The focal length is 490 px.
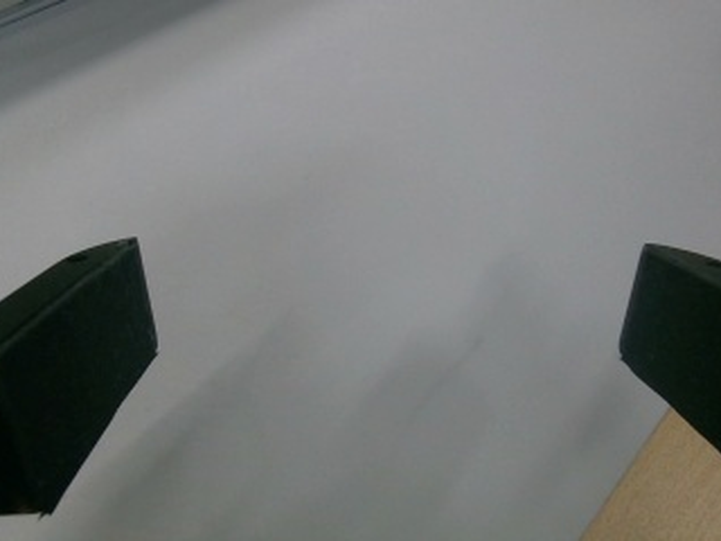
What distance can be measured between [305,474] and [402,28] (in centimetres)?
16.9

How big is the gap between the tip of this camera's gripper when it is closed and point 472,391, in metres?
0.04

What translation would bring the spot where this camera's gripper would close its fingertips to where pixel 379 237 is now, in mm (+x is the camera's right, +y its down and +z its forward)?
(-3, -12, 34)

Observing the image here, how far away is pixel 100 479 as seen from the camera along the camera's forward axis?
0.11 metres

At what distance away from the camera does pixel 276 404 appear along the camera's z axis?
119mm

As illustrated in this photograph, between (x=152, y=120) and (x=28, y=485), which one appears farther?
(x=152, y=120)

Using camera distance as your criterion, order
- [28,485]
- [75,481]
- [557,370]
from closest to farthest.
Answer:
[28,485]
[75,481]
[557,370]

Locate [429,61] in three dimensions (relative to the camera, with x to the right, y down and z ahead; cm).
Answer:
(2.6, -7.9, 18.6)

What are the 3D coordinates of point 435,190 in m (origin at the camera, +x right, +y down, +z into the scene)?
(0.024, -0.025, 0.156)

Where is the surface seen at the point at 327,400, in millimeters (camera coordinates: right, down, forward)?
(-8, 32, 121)

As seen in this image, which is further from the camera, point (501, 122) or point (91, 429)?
point (501, 122)

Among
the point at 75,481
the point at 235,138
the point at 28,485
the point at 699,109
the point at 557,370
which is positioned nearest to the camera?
the point at 28,485

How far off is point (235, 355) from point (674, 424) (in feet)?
0.38

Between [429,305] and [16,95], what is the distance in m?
0.16

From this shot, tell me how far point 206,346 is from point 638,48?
200 mm

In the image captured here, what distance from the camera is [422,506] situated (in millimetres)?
110

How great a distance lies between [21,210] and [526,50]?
186mm

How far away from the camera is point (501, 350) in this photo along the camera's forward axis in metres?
0.13

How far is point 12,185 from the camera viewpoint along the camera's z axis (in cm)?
14.7

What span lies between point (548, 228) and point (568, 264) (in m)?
0.01

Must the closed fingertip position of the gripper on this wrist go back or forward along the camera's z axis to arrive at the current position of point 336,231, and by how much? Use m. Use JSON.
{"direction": "forward", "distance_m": 0.034}

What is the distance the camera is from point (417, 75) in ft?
0.60

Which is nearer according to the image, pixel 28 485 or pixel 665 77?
pixel 28 485

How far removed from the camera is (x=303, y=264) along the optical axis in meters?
0.14

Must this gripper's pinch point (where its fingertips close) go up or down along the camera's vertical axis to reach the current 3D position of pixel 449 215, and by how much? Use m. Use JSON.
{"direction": "up", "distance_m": 0.019}

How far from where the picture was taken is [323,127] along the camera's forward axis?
16.6cm

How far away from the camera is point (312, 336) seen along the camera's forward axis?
12.9 cm
